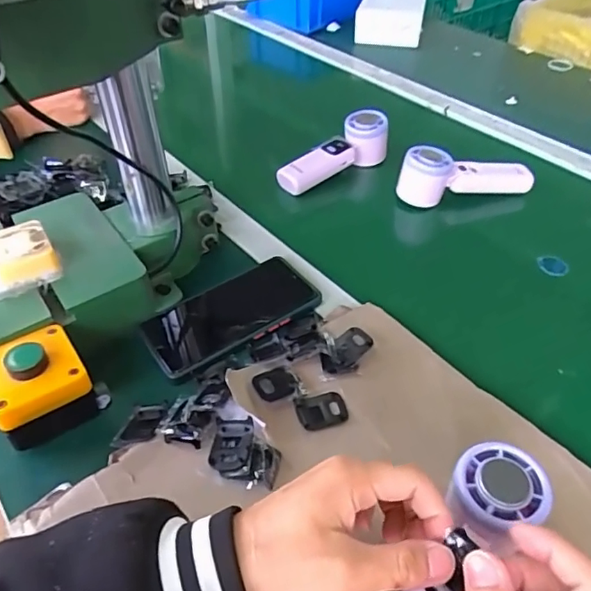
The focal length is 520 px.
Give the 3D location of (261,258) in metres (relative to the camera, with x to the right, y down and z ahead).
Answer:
(-0.035, -0.038, 0.542)

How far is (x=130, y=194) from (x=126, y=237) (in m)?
0.041

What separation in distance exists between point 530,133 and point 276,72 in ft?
1.894

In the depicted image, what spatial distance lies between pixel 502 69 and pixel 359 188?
0.468 m

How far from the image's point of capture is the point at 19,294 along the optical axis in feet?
1.453

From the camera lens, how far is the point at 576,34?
915mm

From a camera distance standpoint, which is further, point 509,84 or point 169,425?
point 509,84

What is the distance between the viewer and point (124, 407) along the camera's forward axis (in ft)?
1.413

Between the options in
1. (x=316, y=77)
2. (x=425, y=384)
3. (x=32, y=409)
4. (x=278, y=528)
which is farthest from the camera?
(x=316, y=77)

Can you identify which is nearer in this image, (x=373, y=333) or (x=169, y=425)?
(x=169, y=425)

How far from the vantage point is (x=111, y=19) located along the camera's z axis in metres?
0.345

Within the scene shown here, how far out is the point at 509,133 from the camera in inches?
29.88

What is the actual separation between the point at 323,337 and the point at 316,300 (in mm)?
59

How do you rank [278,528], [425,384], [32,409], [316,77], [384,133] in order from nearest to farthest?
[278,528], [32,409], [425,384], [384,133], [316,77]

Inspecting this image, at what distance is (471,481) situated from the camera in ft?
1.051

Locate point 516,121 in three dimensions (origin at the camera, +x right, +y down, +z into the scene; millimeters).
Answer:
(333, -263, 785)

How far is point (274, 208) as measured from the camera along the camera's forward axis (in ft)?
2.360

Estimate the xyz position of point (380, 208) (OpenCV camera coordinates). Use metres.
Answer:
(0.109, -0.110, 0.664)

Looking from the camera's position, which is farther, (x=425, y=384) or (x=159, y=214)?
(x=159, y=214)

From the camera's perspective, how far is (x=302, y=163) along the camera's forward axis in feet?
2.128

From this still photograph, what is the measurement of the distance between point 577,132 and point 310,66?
1.685 feet

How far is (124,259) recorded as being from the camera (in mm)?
477

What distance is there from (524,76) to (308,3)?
17.66 inches
